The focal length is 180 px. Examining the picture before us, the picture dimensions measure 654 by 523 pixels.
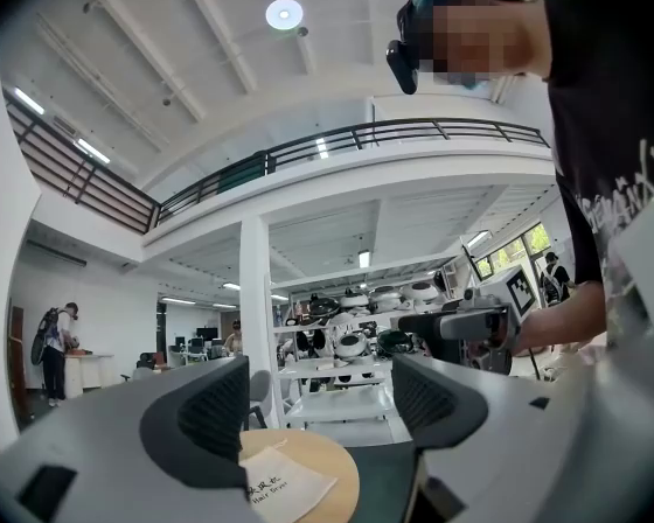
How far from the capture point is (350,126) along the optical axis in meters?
2.246

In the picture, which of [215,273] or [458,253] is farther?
[215,273]

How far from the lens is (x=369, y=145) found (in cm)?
219.0

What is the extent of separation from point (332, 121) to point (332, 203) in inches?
156.85

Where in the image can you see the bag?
[279, 487]

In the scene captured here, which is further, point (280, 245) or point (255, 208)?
point (280, 245)

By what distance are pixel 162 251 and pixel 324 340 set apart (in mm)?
2677

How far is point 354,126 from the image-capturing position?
7.318 feet

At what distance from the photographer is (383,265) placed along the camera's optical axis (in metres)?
1.536

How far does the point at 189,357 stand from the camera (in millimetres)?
4683

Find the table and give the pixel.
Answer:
(338,500)

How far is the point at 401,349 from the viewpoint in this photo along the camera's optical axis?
140.8cm

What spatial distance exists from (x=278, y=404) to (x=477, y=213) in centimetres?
398.8

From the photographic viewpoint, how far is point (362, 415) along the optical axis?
1.207 meters

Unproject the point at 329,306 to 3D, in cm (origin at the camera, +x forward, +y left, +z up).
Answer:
(161.4, -2.8, -42.1)

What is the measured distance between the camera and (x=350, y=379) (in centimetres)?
192.9

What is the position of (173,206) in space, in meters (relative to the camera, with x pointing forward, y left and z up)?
(2.676, 2.922, 1.101)

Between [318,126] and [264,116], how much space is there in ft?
6.694

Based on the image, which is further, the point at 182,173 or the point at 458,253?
the point at 182,173
